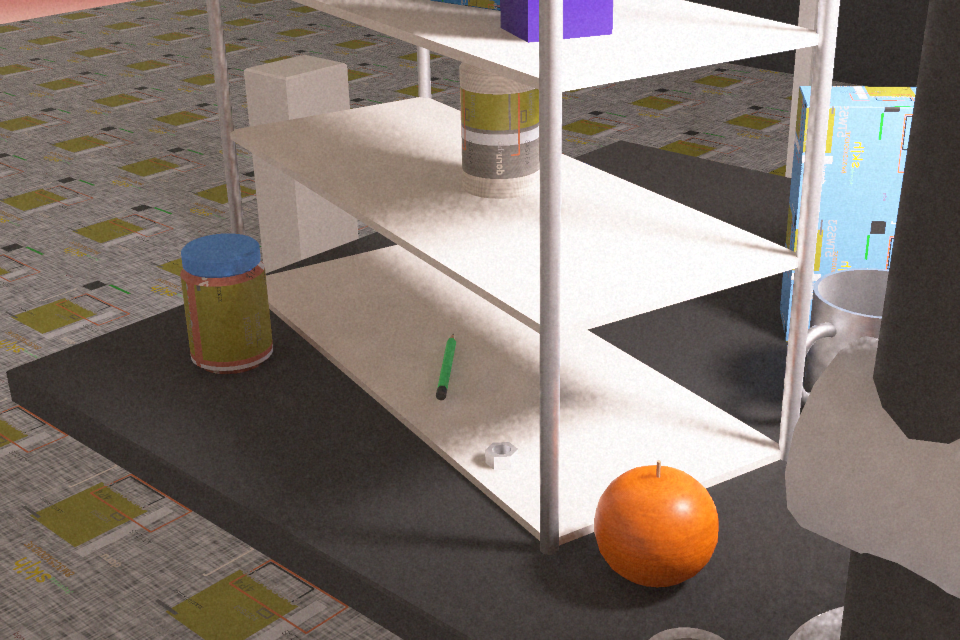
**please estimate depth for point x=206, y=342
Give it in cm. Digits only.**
97.2

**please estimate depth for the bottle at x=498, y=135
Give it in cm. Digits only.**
88.7

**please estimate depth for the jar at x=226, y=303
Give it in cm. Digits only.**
95.6

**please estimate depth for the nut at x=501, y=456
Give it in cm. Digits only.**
83.3

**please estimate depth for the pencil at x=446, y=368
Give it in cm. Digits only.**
95.8

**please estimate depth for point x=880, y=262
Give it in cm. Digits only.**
97.9

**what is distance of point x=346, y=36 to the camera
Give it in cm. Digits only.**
498.8

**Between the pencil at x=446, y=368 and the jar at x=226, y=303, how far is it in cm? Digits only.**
17.5

